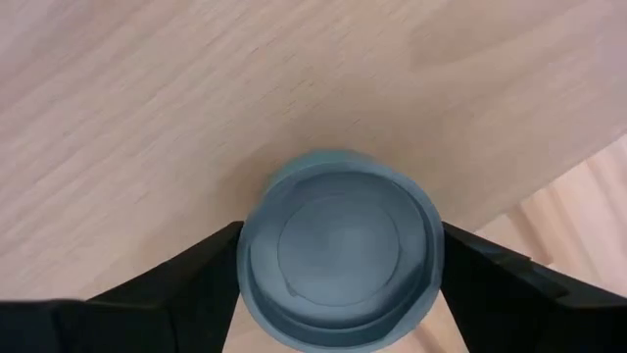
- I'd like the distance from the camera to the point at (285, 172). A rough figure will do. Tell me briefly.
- 0.11 metres from the camera.
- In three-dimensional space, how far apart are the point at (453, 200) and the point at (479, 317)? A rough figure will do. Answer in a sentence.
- The distance is about 0.05 metres.
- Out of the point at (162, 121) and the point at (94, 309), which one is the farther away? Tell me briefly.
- Probably the point at (162, 121).
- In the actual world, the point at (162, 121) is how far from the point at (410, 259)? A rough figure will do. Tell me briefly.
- Straight line: 0.10 metres.
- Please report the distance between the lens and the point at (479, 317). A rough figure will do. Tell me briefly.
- 0.08 metres or so.
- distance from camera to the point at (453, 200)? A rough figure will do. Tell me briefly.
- Approximately 0.12 metres.
